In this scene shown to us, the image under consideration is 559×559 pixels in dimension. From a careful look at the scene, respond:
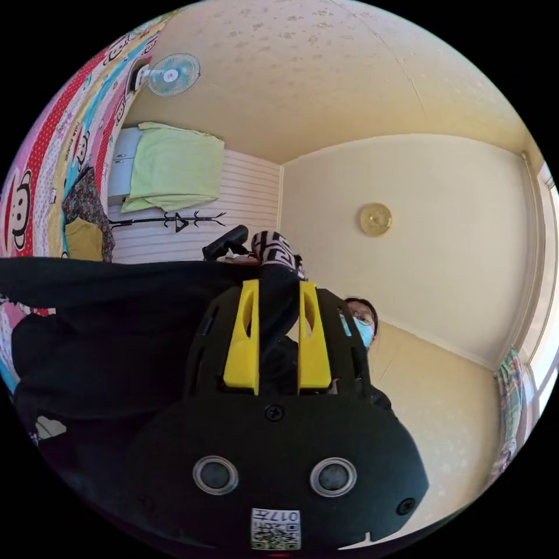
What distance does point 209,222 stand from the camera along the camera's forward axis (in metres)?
2.161

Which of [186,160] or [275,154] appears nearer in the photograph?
[186,160]

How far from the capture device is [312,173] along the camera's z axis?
2199 millimetres

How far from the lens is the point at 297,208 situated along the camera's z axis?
2572mm

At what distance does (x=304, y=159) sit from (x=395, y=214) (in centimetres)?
176.5

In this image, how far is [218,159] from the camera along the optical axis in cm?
172.6

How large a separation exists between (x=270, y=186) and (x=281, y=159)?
1.792 feet

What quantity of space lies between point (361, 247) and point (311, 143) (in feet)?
5.536

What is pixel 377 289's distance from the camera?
5.810 ft

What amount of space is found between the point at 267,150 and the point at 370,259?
2.282 m

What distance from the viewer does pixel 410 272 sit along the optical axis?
143.4 cm

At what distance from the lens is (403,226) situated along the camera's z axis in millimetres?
1410

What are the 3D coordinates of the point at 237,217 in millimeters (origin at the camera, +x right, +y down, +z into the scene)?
(-707, -1088, 2459)

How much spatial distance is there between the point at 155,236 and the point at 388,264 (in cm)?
293.3

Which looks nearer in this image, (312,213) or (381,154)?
(381,154)

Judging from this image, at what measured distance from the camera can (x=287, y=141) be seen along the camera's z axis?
1.813m

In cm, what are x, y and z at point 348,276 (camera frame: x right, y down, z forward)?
(88.8, -10.9, 207.3)

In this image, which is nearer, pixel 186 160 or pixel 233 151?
pixel 186 160

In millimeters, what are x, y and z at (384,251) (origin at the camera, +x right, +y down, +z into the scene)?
(1171, -380, 1642)

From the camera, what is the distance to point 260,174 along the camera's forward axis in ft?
8.091

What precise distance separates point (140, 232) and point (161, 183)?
70.8cm
